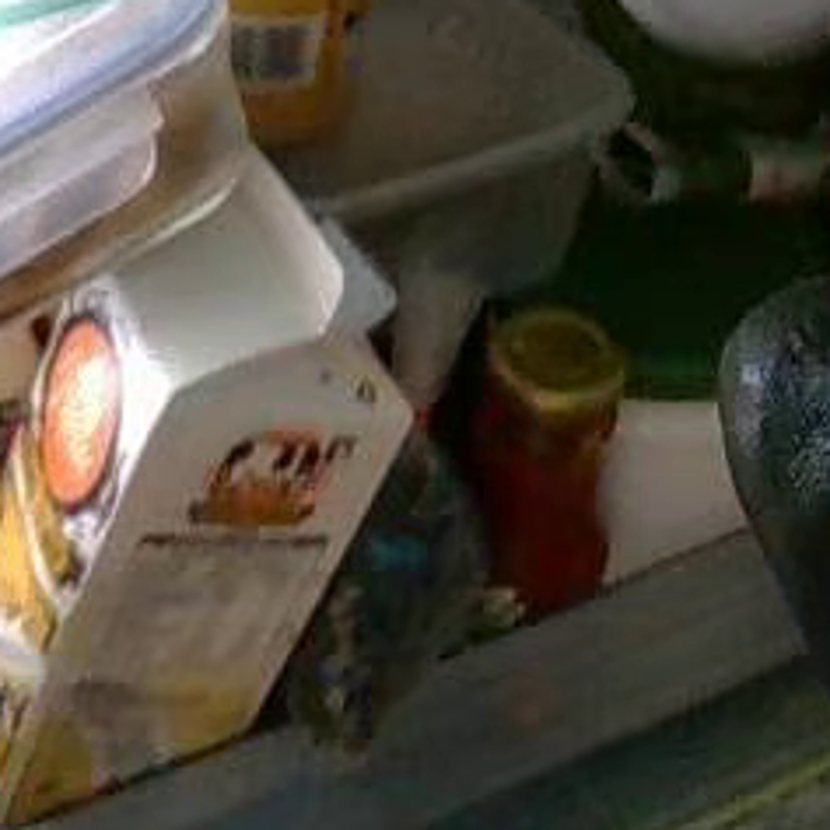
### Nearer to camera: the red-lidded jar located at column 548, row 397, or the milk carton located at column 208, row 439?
The milk carton.

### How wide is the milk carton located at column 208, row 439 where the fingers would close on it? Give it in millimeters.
89 mm.

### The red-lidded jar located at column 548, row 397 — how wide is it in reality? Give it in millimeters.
36 mm.

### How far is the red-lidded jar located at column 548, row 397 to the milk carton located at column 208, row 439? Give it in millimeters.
107 mm.

